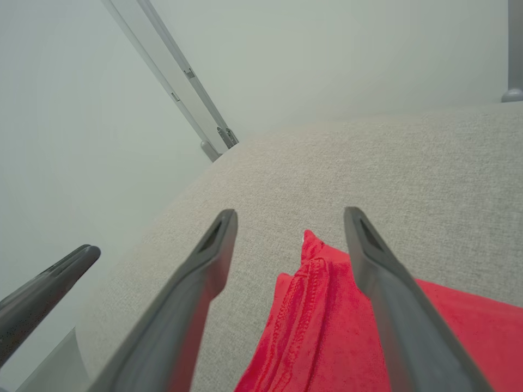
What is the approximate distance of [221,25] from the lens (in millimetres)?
813

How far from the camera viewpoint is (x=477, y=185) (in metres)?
0.211

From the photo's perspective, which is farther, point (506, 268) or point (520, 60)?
point (520, 60)

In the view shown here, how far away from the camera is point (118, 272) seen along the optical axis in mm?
436

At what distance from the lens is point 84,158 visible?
84.1cm

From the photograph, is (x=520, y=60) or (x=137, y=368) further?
(x=520, y=60)

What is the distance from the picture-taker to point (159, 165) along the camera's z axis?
104.1 cm

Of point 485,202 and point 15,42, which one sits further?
point 15,42

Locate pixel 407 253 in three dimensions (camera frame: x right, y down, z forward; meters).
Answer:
(0.113, 0.045, 0.200)

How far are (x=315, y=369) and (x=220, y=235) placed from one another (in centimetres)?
11.0

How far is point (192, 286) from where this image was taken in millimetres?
74

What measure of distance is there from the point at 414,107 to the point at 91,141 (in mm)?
929

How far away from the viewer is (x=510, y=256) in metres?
0.160

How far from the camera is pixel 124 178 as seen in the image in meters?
0.933

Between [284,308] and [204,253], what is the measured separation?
11.1 centimetres

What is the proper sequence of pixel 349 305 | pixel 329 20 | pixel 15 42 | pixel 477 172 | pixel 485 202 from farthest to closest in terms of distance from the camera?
pixel 15 42, pixel 329 20, pixel 477 172, pixel 485 202, pixel 349 305

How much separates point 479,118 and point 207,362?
0.374m

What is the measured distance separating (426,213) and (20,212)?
922 mm

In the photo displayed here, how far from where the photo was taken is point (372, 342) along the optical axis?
0.138m

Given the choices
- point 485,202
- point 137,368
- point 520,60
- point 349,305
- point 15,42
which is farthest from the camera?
point 15,42

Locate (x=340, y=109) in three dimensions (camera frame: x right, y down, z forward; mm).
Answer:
(230, -252, 765)

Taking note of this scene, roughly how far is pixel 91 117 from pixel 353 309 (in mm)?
965

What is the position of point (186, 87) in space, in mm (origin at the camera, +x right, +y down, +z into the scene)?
(-285, -414, 1041)
